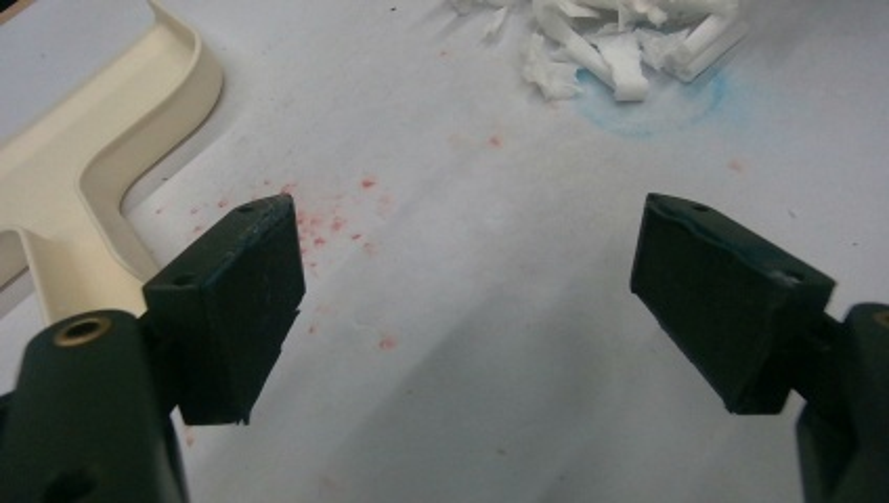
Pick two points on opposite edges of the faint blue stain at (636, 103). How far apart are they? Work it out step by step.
Physical size: about 4.2 cm
Opposite edges: (577, 103), (719, 105)
Apparent size = sqrt((719 - 577)^2 + (105 - 103)^2) = 142 px
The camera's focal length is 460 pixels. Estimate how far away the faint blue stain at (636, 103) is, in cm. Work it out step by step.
Depth = focal length * physical size / apparent size = 460 * 4.2 / 142 = 13.6 cm
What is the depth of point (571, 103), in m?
0.152
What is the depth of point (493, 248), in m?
0.134
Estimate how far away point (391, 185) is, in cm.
15.4
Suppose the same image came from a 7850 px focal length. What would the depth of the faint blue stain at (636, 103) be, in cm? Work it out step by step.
Depth = focal length * physical size / apparent size = 7850 * 4.2 / 142 = 232.2 cm
